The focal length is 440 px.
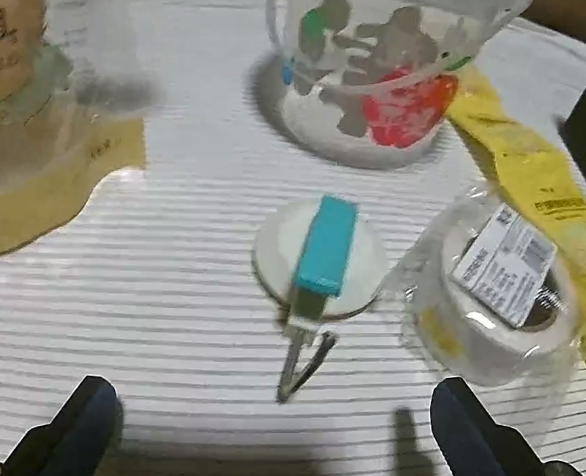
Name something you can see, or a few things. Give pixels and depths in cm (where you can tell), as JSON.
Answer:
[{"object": "teal-handled nail clipper", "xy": [318, 263], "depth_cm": 12.4}, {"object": "clear bucket", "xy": [391, 35]}, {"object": "bagged tape roll", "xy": [491, 301], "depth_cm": 13.1}, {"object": "yellow sachet strip", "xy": [570, 245], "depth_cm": 18.5}, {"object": "white disc", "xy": [277, 247], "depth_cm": 15.9}]

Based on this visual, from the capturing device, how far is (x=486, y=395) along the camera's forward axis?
0.462 feet

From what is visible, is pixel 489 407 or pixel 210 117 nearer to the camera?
pixel 489 407

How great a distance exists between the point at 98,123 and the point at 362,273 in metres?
0.115

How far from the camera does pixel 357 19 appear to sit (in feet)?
0.493

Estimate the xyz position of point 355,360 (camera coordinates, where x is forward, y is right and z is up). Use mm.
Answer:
(145, 22, -41)

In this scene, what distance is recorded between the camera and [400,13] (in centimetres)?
14.3

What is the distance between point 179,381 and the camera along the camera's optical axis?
131mm

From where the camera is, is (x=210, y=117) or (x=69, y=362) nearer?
(x=69, y=362)

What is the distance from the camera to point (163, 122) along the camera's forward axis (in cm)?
20.7

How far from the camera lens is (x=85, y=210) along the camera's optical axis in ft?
0.543

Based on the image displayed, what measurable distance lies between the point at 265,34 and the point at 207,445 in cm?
25.6

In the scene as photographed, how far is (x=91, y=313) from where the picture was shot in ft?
0.458

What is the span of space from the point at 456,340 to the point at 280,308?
0.061 metres

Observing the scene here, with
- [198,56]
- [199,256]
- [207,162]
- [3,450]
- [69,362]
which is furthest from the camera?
[198,56]

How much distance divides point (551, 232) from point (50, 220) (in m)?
0.219

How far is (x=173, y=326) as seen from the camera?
142mm

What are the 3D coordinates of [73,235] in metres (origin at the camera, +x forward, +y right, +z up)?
(0.158, -0.085, 0.002)
